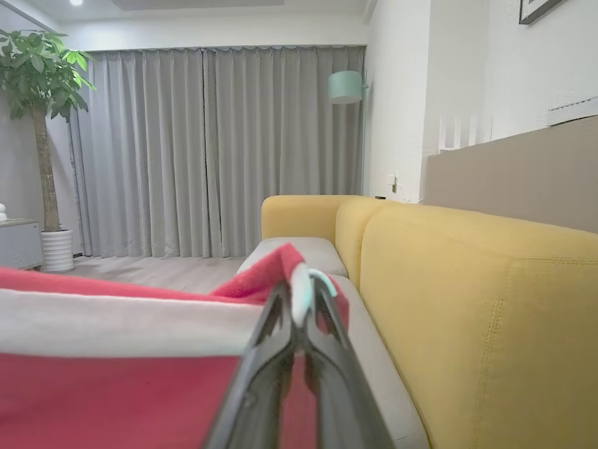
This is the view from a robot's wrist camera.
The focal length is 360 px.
<question>Checking: how far is the spot at (496, 266) from my camera right now?</question>
<answer>roughly 0.54 metres</answer>
<question>What's the distance from my viewpoint to the spot at (48, 141)?</question>
<answer>roughly 3.12 metres</answer>
<question>What depth would a depth sensor at the camera report for the spot at (237, 66)?</question>
<answer>roughly 3.65 metres</answer>
<question>Is the spot at (201, 79) more distant from the camera than 7 metres? Answer yes or no.</question>
<answer>no</answer>
<question>camera to the spot at (502, 11) distance pls</question>
<answer>roughly 1.61 metres</answer>
<question>In this picture, how far from the camera is the spot at (97, 226)?</question>
<answer>roughly 3.76 metres</answer>
<question>From the viewpoint of this shot, is the spot at (223, 55) under 2 metres away? Answer yes or no.</question>
<answer>no</answer>
